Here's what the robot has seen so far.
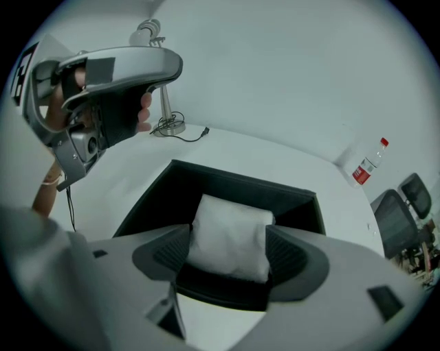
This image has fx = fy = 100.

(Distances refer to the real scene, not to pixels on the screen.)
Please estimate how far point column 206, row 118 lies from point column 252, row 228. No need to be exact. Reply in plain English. Just about 20 inches.
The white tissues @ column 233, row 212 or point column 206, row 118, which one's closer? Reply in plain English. the white tissues @ column 233, row 212
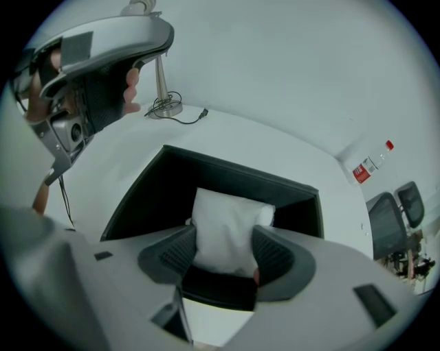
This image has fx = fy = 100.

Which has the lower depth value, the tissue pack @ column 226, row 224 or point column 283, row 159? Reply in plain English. The tissue pack @ column 226, row 224 is nearer the lens.
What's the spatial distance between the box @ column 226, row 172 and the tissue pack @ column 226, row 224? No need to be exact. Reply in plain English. The distance is about 2 inches.
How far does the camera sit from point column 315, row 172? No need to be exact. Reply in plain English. Its depth is about 10 inches.
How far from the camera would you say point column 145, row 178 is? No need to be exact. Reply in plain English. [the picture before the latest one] It's roughly 9 inches from the lens.
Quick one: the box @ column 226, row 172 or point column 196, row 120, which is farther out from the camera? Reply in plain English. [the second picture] point column 196, row 120
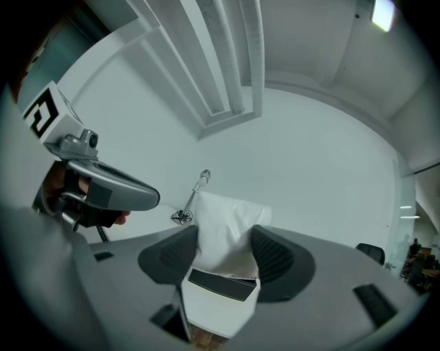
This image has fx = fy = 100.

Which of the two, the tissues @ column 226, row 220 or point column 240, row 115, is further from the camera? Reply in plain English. The more distant is point column 240, row 115.
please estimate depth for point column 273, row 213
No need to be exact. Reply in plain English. Looks like 26 inches.
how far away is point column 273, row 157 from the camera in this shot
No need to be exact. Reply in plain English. Maybe 29 inches.
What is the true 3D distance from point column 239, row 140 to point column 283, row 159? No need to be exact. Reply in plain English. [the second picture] My estimate is 5 inches.
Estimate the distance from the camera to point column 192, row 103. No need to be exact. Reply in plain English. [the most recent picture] It's 31 inches away.
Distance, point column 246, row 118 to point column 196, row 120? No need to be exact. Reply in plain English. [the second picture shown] About 8 inches, straight-line.
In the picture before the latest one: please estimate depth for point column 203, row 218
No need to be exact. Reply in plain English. 4 inches, roughly.
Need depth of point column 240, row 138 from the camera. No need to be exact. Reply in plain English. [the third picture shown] Point column 240, row 138 sits about 34 inches away.
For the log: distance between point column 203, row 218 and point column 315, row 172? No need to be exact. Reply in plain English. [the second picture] Best guess: 13 inches.
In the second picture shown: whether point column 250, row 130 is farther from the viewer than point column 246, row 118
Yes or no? No
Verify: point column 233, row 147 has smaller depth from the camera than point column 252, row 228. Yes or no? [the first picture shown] No
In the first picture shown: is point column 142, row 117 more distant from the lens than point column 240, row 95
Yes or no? No
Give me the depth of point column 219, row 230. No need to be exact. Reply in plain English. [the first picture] The depth is 4 inches.
